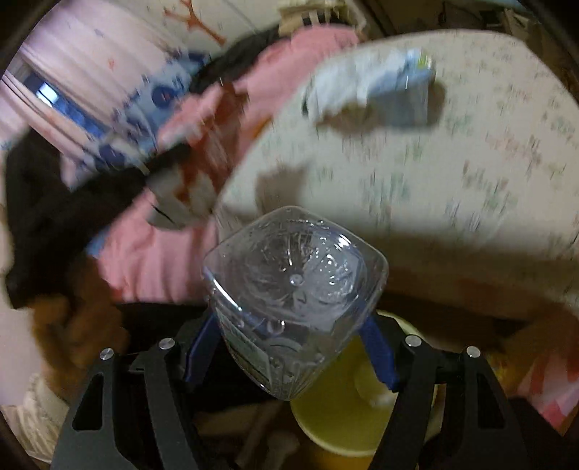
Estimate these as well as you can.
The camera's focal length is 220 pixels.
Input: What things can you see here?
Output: A clear plastic container, black gripper fingers, another dark robotic arm, a yellow bin, a floral-covered table, crumpled items and pink fabric.
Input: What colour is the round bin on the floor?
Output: Pale yellow
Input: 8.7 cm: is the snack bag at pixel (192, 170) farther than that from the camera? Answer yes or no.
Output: yes
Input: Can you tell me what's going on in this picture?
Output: A gripper holds a clear plastic container above a yellow bin beside a table with a white floral covering, while another dark robotic arm holds a crumpled item at the left.
